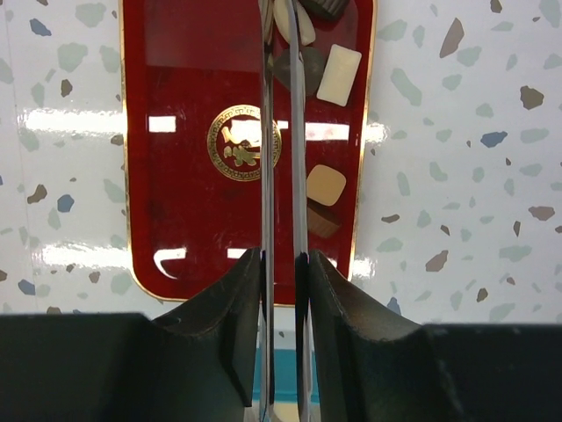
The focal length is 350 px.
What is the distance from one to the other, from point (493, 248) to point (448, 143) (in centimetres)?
9.4

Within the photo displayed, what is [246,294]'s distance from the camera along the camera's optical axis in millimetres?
96

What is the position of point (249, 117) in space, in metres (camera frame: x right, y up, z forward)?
(-0.028, 0.073, 0.254)

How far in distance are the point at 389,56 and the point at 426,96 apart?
40mm

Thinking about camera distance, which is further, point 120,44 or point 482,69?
point 482,69

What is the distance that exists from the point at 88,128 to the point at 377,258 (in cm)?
24.4

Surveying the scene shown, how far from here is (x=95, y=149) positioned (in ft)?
0.85

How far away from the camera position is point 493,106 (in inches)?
10.01

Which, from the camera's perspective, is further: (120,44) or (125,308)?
(125,308)

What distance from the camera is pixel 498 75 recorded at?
25.0cm

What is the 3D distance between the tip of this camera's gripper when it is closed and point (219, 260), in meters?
0.14

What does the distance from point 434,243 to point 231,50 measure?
212mm

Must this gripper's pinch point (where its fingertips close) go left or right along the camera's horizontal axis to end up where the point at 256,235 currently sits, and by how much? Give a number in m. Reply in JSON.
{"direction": "left", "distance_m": 0.023}

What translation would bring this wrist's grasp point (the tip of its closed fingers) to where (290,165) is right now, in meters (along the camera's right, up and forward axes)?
(0.003, 0.056, 0.114)

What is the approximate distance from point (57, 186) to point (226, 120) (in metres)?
0.14

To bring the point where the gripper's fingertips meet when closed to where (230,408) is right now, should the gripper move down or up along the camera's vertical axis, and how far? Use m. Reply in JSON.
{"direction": "down", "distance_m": 0.024}

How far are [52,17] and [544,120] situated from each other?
367 mm

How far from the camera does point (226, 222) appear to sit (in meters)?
0.27

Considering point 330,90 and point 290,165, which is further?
point 290,165

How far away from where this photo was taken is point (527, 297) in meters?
0.28

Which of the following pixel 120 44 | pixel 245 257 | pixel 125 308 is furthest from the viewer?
pixel 125 308

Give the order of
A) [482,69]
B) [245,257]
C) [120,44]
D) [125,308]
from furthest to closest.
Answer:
[125,308] > [482,69] > [120,44] > [245,257]

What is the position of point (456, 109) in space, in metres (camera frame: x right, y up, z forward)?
(0.125, 0.079, 0.255)

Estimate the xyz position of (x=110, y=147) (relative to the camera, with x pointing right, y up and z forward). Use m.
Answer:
(-0.135, 0.052, 0.260)

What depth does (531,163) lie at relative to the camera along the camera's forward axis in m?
0.26

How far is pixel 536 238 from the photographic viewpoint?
274mm

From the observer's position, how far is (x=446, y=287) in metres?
0.28
